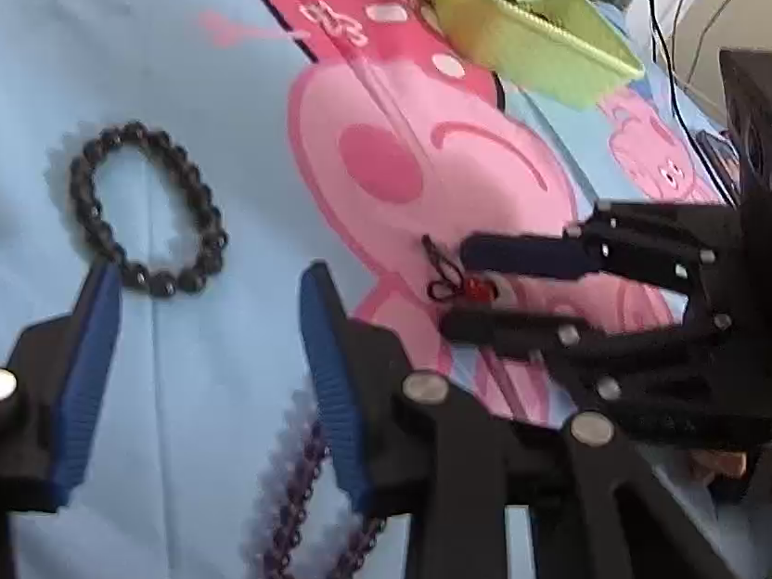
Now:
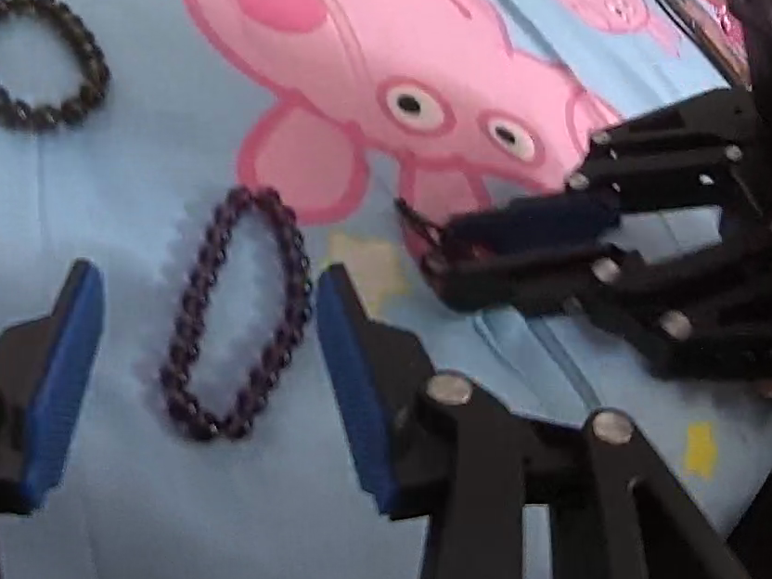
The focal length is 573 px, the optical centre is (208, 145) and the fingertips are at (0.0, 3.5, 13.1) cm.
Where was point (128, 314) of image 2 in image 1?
[238, 498]
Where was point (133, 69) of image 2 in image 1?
[242, 221]
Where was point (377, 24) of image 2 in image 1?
[467, 197]
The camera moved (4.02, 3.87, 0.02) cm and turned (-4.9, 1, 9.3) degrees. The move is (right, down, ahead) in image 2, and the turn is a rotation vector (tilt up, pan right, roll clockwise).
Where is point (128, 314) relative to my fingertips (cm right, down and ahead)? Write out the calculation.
Same point in image 1: (238, 498)
Lens distortion: too large to triangulate
Depth by eye ≈ 14.1 cm
Right of the camera = (x − centre x) × depth / focal length = (128 − 208) × 14.1 / 573 = -2.0 cm
Down from the camera = (y − centre y) × depth / focal length = (314 − 145) × 14.1 / 573 = 4.2 cm
Offset = (right, down, depth) − fingertips = (-2.0, 4.2, 14.1) − (0.0, 3.5, 13.1) = (-2.0, 0.7, 1.0) cm
Between the fingers? maybe
